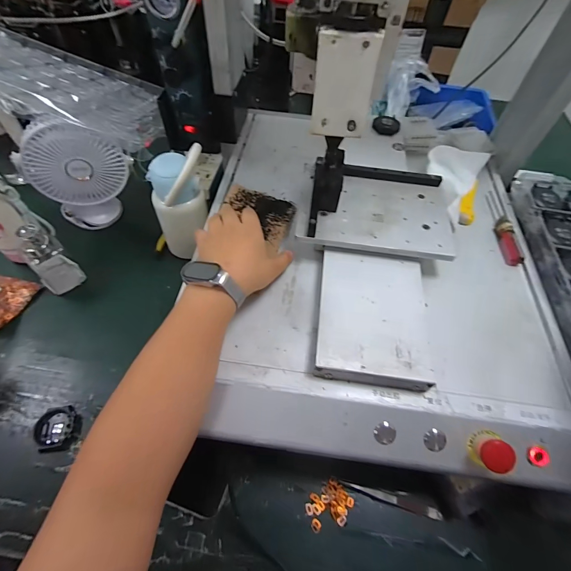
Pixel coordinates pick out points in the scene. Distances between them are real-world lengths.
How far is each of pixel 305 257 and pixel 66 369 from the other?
38.3cm

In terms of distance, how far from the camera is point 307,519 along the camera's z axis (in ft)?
1.264

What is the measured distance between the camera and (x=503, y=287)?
410 mm

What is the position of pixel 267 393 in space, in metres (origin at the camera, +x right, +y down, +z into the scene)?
(-0.019, 0.109, 0.327)

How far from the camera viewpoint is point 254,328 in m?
0.364

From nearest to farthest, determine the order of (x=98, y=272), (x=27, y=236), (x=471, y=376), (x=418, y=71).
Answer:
(x=471, y=376) < (x=27, y=236) < (x=98, y=272) < (x=418, y=71)

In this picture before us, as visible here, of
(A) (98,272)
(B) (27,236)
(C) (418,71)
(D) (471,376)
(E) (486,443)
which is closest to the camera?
(E) (486,443)

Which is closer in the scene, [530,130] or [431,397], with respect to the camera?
[431,397]

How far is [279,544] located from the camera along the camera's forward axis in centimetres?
37.1

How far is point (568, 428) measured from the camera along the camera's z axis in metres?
0.318

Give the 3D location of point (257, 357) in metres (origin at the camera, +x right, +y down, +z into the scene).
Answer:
(-0.030, 0.077, 0.345)

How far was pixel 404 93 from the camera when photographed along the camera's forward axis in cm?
77.1

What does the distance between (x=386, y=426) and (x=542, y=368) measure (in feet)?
0.634

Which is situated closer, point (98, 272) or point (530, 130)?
point (530, 130)

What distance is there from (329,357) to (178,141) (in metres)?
0.443

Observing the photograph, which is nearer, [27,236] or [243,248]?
[243,248]

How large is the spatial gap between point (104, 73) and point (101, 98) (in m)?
0.173

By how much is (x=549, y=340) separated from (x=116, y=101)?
697 millimetres

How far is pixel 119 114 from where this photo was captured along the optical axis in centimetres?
50.3

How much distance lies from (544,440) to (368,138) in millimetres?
480

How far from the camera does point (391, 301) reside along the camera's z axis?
36.8 cm

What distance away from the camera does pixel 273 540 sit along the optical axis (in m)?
0.373

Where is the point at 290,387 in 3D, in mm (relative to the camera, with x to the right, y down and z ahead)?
(5, 105, 330)
